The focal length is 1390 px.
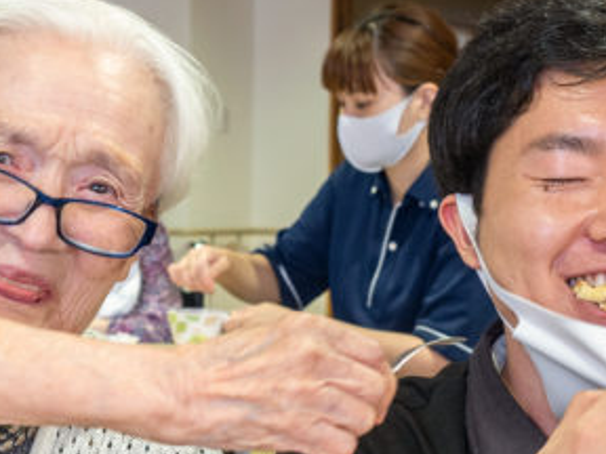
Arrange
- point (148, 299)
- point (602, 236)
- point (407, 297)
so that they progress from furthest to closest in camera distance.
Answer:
1. point (148, 299)
2. point (407, 297)
3. point (602, 236)

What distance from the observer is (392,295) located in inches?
117

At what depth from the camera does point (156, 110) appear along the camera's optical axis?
4.00 ft

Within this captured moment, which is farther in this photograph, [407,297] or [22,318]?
[407,297]

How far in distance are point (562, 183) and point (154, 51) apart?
369 mm

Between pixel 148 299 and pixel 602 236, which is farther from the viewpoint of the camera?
pixel 148 299

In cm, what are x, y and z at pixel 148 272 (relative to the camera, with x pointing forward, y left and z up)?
(352, 39, -11)

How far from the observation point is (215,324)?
2971 millimetres

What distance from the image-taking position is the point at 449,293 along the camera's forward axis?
9.26 feet

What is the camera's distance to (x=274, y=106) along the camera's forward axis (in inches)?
292

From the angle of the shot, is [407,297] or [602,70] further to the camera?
[407,297]

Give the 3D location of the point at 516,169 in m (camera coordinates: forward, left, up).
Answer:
(1.16, -0.17, 0.05)

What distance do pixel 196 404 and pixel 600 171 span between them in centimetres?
53

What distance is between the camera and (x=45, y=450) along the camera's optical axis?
45.4 inches

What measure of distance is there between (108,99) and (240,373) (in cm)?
51

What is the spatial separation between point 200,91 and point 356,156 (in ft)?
6.11

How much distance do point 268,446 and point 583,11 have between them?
0.59 meters

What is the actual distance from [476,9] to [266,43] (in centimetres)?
113

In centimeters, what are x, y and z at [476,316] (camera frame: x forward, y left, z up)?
(275, -34, -18)

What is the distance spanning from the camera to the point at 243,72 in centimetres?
740

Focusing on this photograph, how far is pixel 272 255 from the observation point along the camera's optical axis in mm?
3360

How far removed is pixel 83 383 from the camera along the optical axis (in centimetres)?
73

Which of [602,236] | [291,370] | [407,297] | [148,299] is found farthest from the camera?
[148,299]
